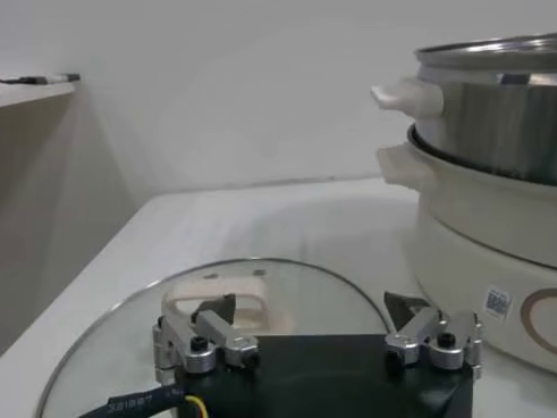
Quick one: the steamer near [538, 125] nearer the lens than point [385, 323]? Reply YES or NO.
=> YES
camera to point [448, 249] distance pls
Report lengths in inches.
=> approximately 11.8 in
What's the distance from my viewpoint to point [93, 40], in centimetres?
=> approximately 61.2 cm
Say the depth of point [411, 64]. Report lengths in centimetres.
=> approximately 59.6 cm
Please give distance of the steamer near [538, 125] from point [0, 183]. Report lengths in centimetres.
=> approximately 84.4 cm
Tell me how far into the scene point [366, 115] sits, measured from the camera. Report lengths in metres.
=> approximately 0.633 m
